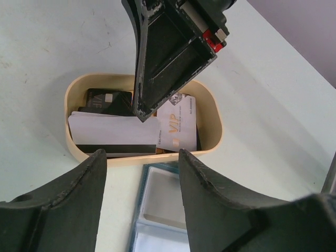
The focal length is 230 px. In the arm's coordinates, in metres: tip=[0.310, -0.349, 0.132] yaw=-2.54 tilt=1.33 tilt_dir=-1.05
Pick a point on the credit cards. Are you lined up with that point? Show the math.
Credit cards: pixel (112, 131)
Where the gripper would land if it went straight down: (107, 185)
Gap right in the picture ≈ -0.005 m, after correcting for the viewing angle (in raw pixels, the point is right of the landing spot)
Gap up in the picture ≈ 0.049 m
Picture right, in the arm's axes = (cos(yaw), sin(yaw)) = (cos(-2.54), sin(-2.54)) = (-0.824, -0.566)
Picture up, in the arm's axes = (-sin(yaw), cos(yaw)) = (0.566, -0.824)
Move = gap right × picture right + gap up × picture up = -0.005 × (-0.824, -0.566) + 0.049 × (0.566, -0.824) = (0.032, -0.038) m
Goal = tip + move = (0.310, -0.349) + (0.032, -0.038) = (0.342, -0.387) m
Distance to move = √(0.032² + (-0.038)²) = 0.050 m
Lined up (within 0.02 m)? 0.050 ≥ 0.02, so no
